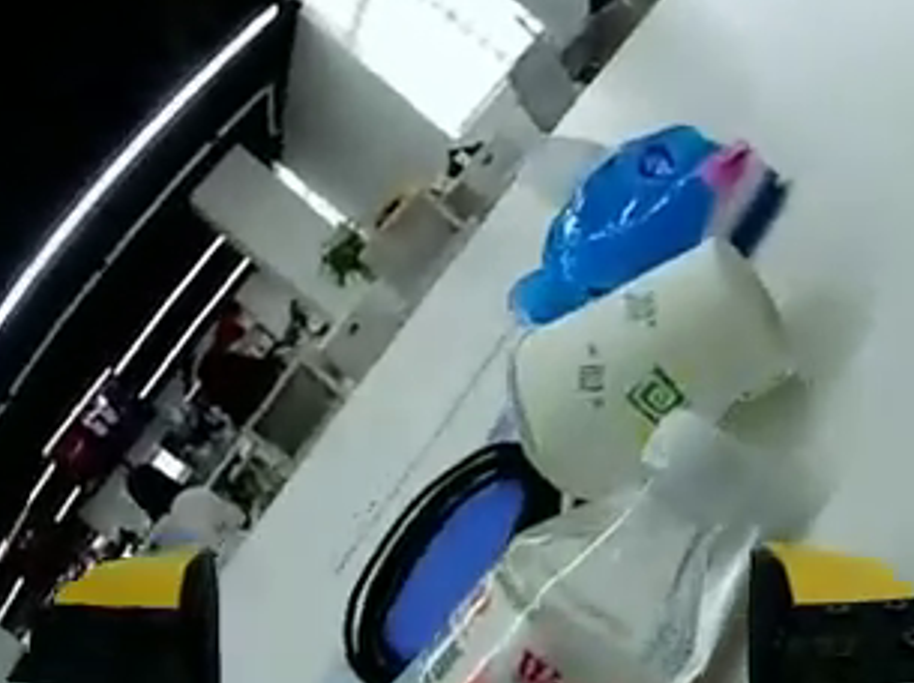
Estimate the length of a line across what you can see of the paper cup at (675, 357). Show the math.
Physical size ≈ 9.7 cm
Opposite edges: (523, 437), (773, 307)
Apparent size = √((773 − 523)² + (437 − 307)²) = 282 px
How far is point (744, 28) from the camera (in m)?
0.576
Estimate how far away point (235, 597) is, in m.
0.721
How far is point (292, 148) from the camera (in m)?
6.426
